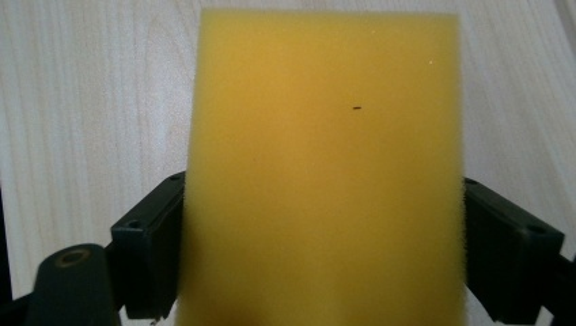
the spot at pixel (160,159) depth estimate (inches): 4
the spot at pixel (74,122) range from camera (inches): 4
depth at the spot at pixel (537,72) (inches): 4
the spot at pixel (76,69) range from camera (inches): 5
